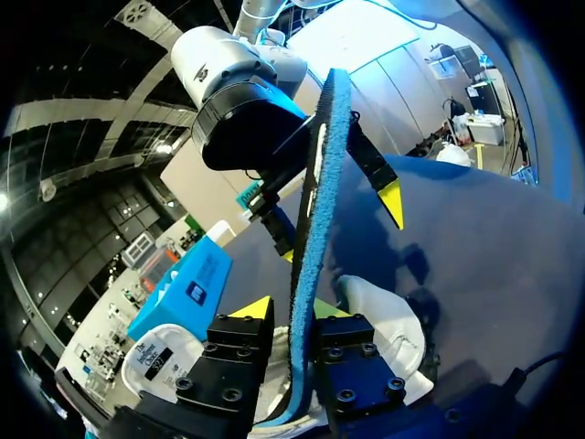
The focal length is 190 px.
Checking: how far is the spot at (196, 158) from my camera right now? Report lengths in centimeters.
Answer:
Approx. 218.3 cm.
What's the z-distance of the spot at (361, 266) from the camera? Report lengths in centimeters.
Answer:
Approx. 26.4 cm.
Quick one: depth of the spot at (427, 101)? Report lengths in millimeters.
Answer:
Approx. 1592 mm.
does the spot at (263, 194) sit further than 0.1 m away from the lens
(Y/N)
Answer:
Y.
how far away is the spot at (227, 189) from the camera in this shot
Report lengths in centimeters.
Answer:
Approx. 238.0 cm.
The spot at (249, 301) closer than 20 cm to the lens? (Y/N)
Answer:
N.
